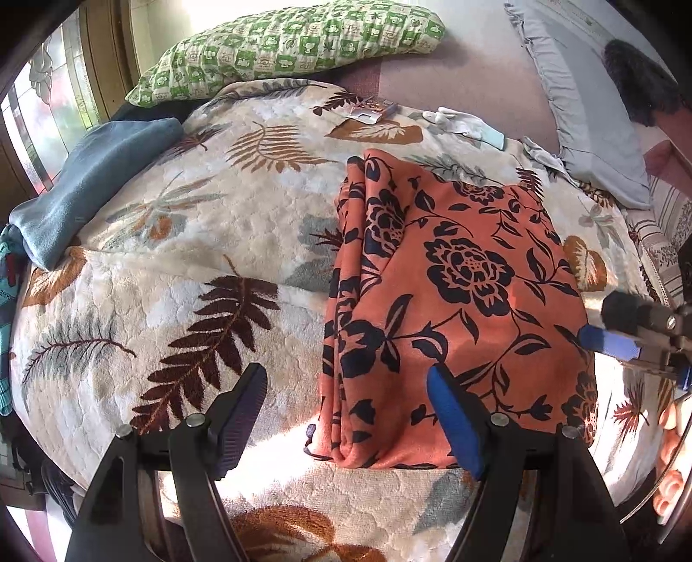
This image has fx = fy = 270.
Question: What depth does the camera see the leaf-print blanket near (173, 268) at (metres)? Leave out the unit.
Answer: 0.190

Question: Can you measure the leaf-print blanket near (173, 268) to the surface at (211, 101) (metres)? Leave out the unit.
Answer: 0.427

Question: What is the Euclidean distance between the surface at (571, 291) and the surface at (126, 324) (metres)? Leave out the unit.
Answer: 0.394

